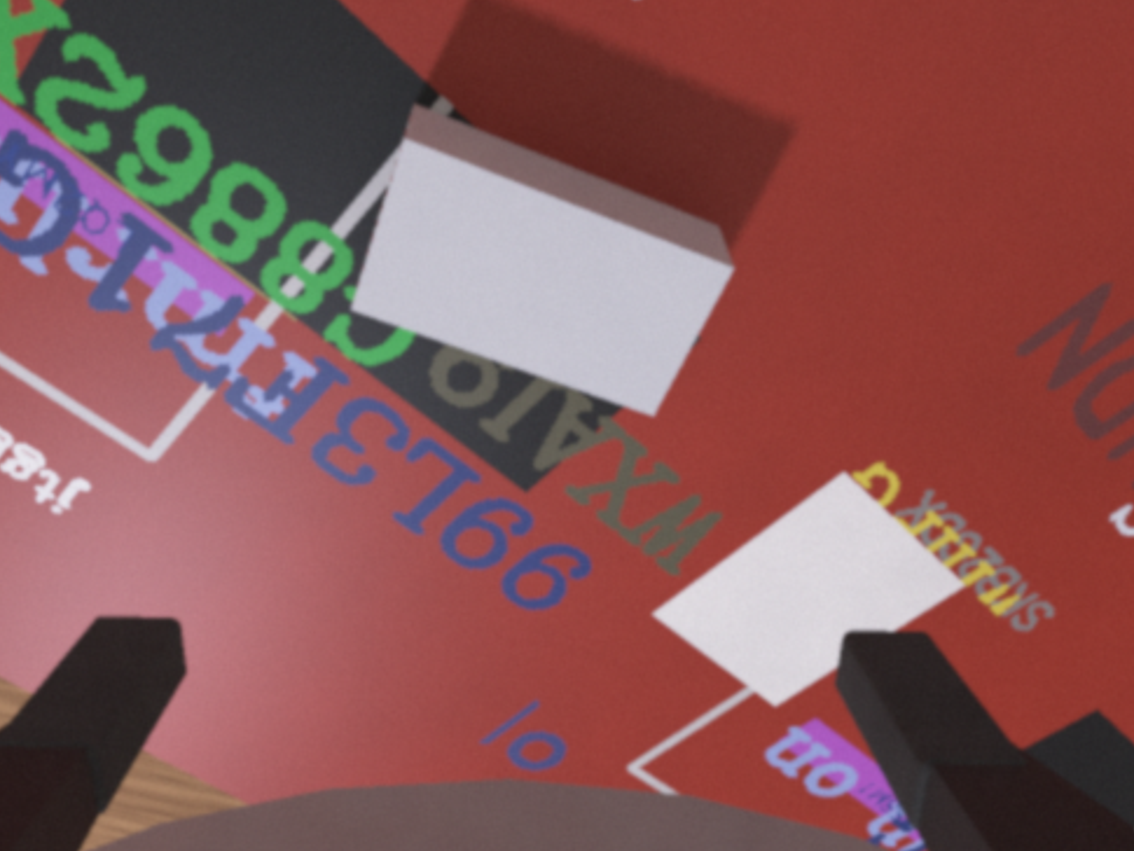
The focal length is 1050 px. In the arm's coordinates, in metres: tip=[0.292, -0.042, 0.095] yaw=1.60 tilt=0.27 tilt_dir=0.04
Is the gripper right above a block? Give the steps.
Block: at (538, 265)
Going straight down, the gripper lands at: (516, 298)
Gap right in the image ≈ 0.003 m
Gap up in the image ≈ 0.006 m
Image right, in the arm's axes = (cos(yaw), sin(yaw)) = (cos(1.60), sin(1.60)) = (-0.029, 1.000)
Image up, in the arm's axes = (-sin(yaw), cos(yaw)) = (-1.000, -0.029)
Move = gap right × image right + gap up × image up = 0.003 × (-0.029, 1.000) + 0.006 × (-1.000, -0.029) = (-0.006, 0.003) m
New position = tip + move = (0.292, -0.042) + (-0.006, 0.003) = (0.286, -0.039) m
Distance to move = √((-0.006)² + 0.003²) = 0.007 m
Lined up (within 0.02 m)? 0.007 < 0.02, so yes
